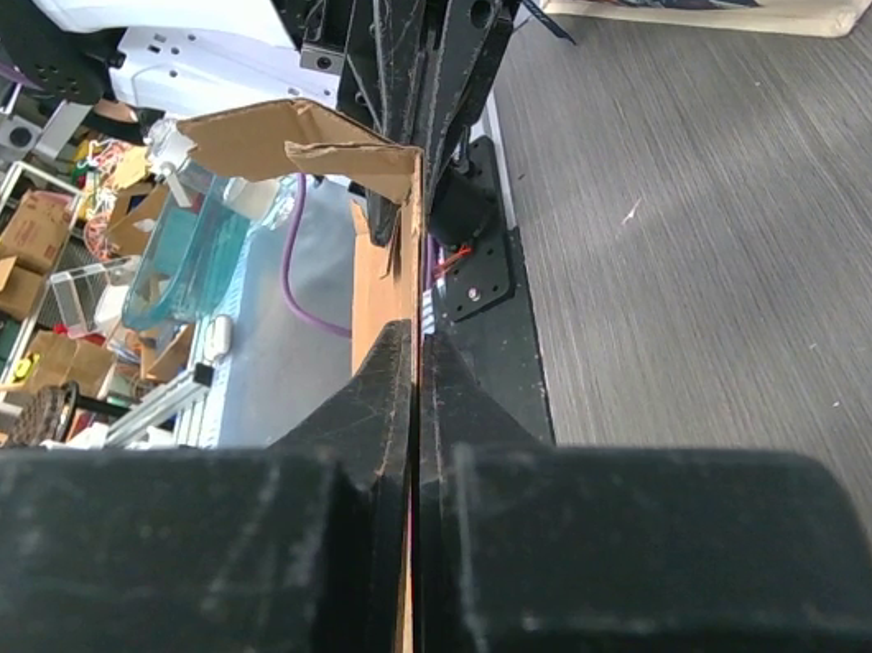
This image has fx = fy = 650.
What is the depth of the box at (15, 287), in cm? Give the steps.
Real span ≈ 24.4 cm
Edge pixels: (3, 309), (25, 271)
Span in pixels = √((25 − 3)² + (309 − 271)²) = 44 px
Distance from the camera = focal length × real span ÷ span in pixels = 650 × 24.4 ÷ 44 = 360.5 cm
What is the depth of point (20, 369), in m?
2.706
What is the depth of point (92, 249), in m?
3.652
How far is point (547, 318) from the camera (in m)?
0.503
